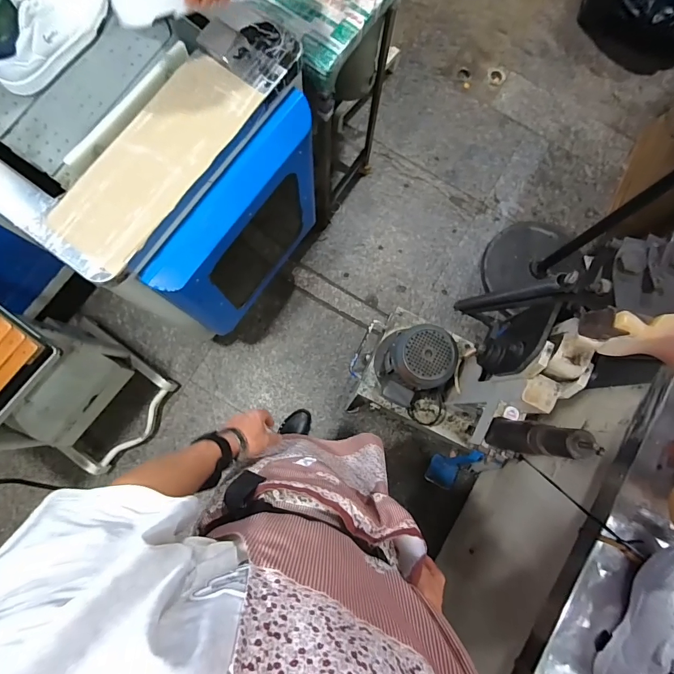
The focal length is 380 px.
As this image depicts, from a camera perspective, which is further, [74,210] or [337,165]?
[337,165]

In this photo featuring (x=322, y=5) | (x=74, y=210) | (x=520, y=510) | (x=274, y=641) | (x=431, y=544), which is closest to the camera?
(x=274, y=641)

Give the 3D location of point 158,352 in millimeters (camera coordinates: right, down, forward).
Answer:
(-638, 62, 1372)

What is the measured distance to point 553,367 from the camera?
65.6 centimetres

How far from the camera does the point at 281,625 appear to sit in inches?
8.56

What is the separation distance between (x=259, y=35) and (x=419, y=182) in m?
0.93

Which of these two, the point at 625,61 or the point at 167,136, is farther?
the point at 625,61

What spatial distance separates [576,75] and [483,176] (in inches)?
24.85

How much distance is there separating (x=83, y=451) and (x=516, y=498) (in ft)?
4.49

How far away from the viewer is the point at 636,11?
1505 millimetres

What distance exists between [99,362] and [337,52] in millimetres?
1013

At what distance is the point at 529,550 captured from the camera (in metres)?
0.88

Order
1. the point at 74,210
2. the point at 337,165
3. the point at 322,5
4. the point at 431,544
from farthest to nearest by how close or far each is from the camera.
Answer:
the point at 337,165
the point at 431,544
the point at 322,5
the point at 74,210

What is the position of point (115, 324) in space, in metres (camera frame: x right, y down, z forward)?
(-0.795, -0.039, 1.382)

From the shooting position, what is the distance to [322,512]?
460mm

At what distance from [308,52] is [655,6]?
59.28 inches

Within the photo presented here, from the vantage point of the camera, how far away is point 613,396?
940mm

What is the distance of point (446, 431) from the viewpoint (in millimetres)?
1121

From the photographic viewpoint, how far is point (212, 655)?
0.18 m

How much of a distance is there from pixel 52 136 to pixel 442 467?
4.351 ft

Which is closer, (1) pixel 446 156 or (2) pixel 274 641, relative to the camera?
(2) pixel 274 641

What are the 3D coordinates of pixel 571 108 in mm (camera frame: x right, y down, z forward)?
(966, -931, 1641)

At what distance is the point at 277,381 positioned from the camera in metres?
1.37
